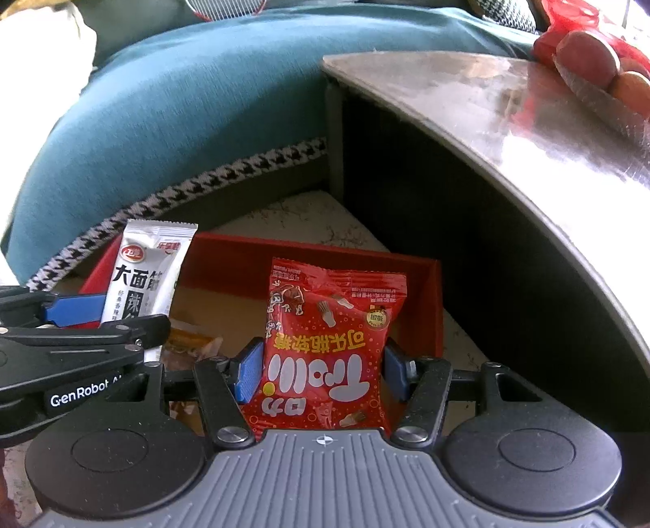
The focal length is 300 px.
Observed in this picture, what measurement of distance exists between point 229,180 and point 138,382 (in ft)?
0.76

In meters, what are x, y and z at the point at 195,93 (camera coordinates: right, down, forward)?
(-0.113, -0.156, 0.212)

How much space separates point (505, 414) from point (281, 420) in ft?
0.30

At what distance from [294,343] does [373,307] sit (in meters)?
0.04

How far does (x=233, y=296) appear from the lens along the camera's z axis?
0.27 meters

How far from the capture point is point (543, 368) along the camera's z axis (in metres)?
0.16

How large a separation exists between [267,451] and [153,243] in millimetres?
166

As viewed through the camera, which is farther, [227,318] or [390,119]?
[227,318]

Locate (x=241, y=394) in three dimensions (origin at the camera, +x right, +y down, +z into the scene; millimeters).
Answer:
(-30, 43, 99)

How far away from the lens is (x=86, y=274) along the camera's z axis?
27.1 centimetres

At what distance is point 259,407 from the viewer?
0.12 m

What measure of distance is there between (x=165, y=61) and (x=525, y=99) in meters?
0.40

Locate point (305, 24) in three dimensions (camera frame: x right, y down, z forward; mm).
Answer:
(-29, -351, 322)

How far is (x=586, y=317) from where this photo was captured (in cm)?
11.0

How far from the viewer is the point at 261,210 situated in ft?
1.13

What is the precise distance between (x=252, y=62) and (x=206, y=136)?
3.30 inches

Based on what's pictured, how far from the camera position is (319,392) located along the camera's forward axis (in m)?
0.12

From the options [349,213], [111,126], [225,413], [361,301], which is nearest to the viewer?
[225,413]

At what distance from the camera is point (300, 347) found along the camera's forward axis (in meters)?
0.13

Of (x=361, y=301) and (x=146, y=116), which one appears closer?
(x=361, y=301)

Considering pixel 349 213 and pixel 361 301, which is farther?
pixel 349 213

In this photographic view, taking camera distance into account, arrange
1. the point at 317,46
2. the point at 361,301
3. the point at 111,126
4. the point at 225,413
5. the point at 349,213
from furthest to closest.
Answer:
the point at 349,213 → the point at 317,46 → the point at 111,126 → the point at 361,301 → the point at 225,413

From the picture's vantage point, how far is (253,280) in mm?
253
